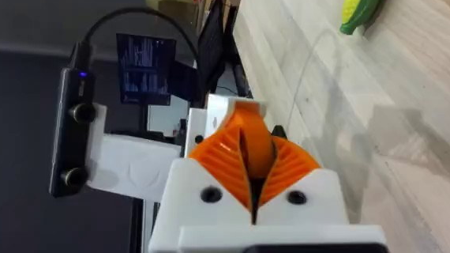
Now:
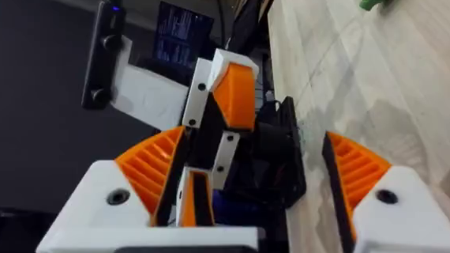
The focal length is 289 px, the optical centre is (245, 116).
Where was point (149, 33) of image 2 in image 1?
[111, 65]
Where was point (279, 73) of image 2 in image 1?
[261, 98]
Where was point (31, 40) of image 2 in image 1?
out of view
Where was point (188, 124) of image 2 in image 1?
hidden
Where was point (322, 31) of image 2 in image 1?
[299, 53]
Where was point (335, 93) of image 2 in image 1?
[330, 122]
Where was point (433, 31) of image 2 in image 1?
[432, 55]
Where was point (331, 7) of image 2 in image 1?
[303, 27]
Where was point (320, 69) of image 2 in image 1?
[306, 95]
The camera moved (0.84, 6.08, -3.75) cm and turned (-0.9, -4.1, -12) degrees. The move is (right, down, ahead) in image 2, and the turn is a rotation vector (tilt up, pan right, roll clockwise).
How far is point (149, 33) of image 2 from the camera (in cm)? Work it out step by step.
Match in image 1: (111, 65)
Lens distortion: small
With the camera's turn undone = (111, 65) rotated by (0.9, 4.1, 12) degrees = (148, 38)
Parallax in y = 38 - 33 = 5 px, too small to triangulate
Estimated depth ≈ 326.7 cm
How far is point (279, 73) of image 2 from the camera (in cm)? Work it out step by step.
Match in image 1: (261, 98)
Lens distortion: small
With the camera's turn undone = (261, 98) rotated by (0.9, 4.1, 12) degrees = (286, 99)
Parallax in y = 99 - 73 = 26 px
Pixels from centre = 99 - 116 = -17 px
Depth = (focal length × move down - pixels from centre × move ahead) / parallax = (289 × 6.08 - (-17) × (-3.75)) / 26 = (1757.12 - 63.75) / 26 = 1693.37 / 26 = 65.1 cm
